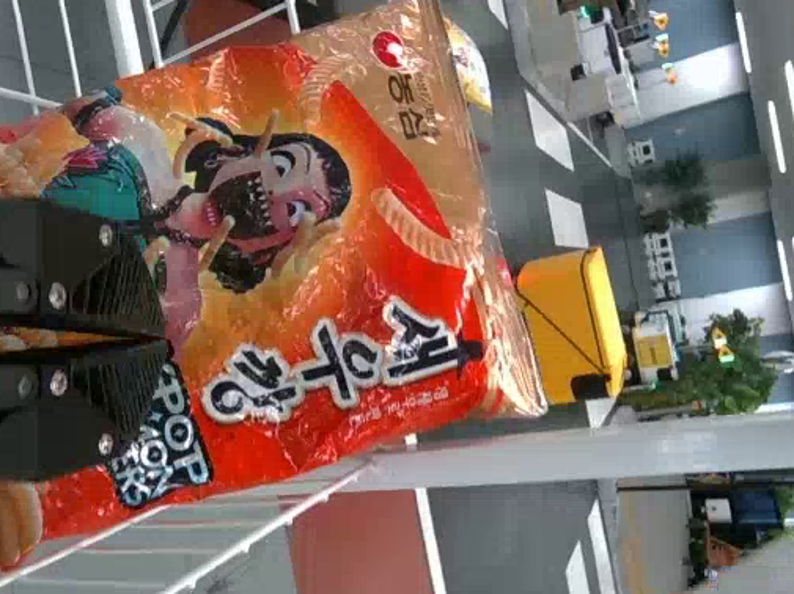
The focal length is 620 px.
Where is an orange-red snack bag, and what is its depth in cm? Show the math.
Pixel: (294, 181)
Edge pixels: (136, 77), (259, 483)
Size in the image = sqrt((259 - 136)**2 + (483 - 77)**2) = 424 px
Real size ~ 14.9 cm
Depth = focal length * real size / size in the image = 620 * 14.9 / 424 = 21.8 cm
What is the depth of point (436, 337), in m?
0.22
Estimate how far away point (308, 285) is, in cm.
21.3
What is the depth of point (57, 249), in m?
0.12
